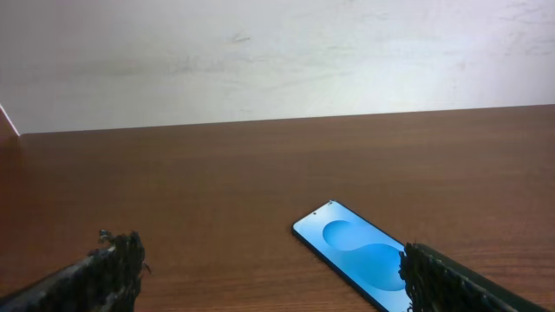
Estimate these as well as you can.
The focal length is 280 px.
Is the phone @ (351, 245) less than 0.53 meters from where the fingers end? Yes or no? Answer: Yes
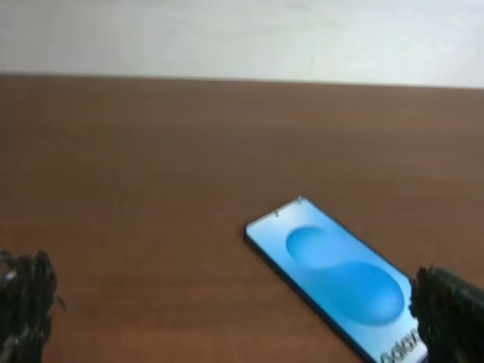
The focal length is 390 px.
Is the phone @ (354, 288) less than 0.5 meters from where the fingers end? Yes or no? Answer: Yes
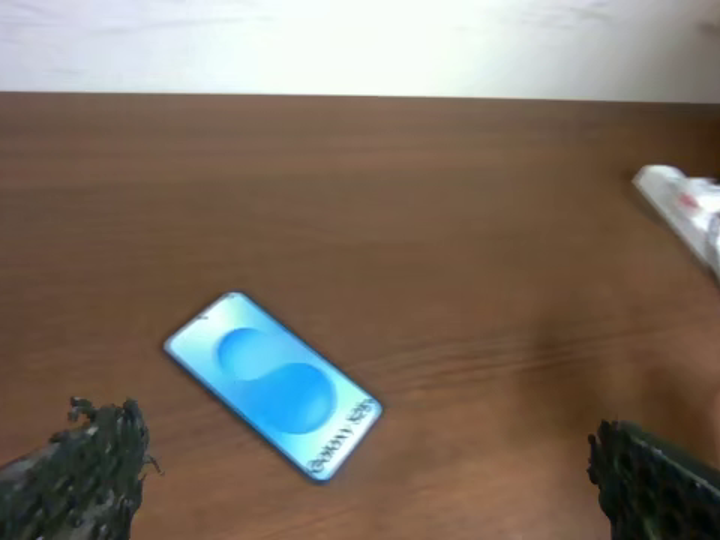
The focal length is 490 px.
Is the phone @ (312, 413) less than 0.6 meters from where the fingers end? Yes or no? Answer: Yes
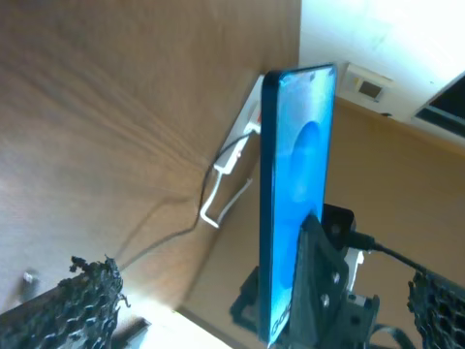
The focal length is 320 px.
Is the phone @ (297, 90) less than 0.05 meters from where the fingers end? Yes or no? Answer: No
